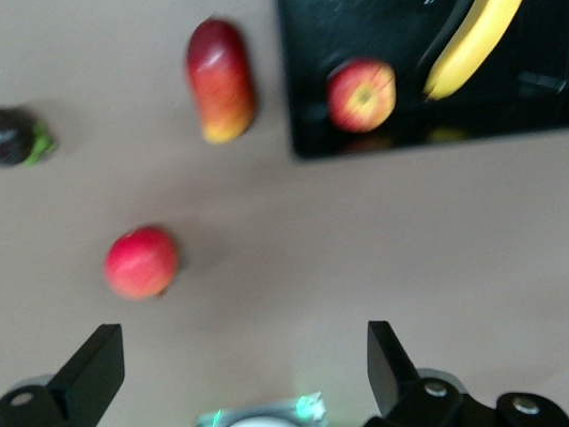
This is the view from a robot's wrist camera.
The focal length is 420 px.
**Sweeping your gaze from the left side of the picture, which of the bigger red-yellow fruit at (217, 67) or the apple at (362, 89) would you notice later?**
the apple

**If the apple were turned to face the bigger red-yellow fruit at (217, 67), would it be facing to the left or right in the photo?**
left

